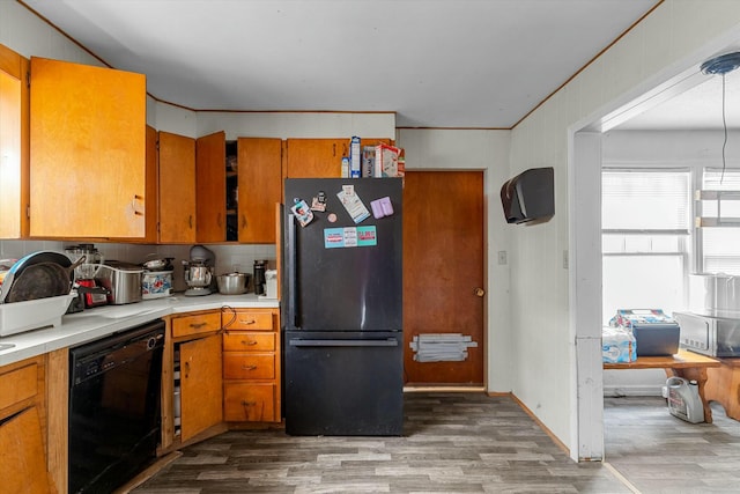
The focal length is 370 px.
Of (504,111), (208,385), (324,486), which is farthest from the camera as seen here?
(504,111)

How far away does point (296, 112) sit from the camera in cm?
289

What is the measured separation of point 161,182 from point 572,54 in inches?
107

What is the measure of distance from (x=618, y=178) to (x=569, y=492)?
8.17 ft

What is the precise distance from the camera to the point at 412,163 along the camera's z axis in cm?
323

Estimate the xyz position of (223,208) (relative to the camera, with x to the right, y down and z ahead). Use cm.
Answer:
(-110, -29, 280)

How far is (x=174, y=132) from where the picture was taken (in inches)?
110

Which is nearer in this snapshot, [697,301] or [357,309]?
[357,309]

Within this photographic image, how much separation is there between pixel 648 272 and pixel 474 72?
2361 millimetres

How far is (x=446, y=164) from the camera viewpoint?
10.7 feet

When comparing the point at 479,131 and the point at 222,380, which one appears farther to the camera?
the point at 479,131

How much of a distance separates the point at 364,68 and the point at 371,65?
2.3 inches

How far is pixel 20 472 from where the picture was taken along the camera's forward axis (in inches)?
52.2

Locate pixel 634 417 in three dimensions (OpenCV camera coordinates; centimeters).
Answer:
(199, 128, 280)

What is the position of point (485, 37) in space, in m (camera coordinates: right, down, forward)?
(0.58, -1.06, 1.88)

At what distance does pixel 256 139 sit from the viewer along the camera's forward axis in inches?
112

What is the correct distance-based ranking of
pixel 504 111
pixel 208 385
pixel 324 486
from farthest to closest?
pixel 504 111
pixel 208 385
pixel 324 486

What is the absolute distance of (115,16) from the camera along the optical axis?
5.72 feet

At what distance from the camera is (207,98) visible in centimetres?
267

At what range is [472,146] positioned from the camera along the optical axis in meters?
3.25

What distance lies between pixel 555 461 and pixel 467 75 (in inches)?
93.5

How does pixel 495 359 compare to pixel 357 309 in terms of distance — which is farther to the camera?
pixel 495 359

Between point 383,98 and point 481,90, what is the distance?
0.67 m
